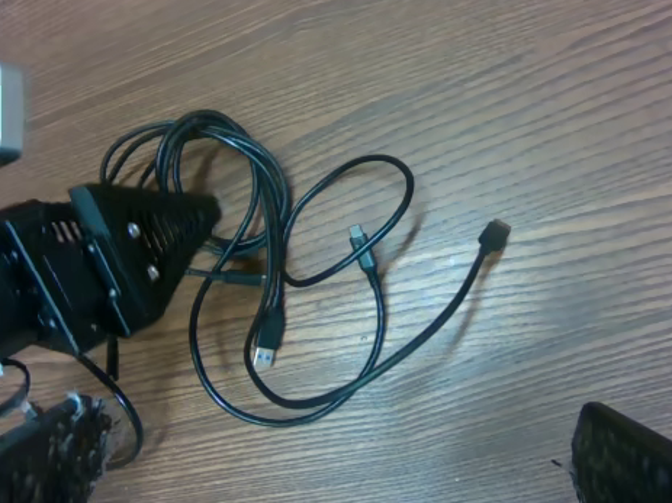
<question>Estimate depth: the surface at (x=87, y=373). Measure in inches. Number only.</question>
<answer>14.1</answer>
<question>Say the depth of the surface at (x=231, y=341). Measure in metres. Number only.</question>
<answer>0.336</answer>
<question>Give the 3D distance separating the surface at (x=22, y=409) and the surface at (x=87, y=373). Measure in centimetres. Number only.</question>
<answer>5.9</answer>
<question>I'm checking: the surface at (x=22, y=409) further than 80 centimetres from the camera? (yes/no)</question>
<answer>no</answer>
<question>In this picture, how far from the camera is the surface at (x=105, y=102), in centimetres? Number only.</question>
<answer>41.0</answer>
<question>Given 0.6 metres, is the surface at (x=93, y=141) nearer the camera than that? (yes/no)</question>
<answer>yes</answer>
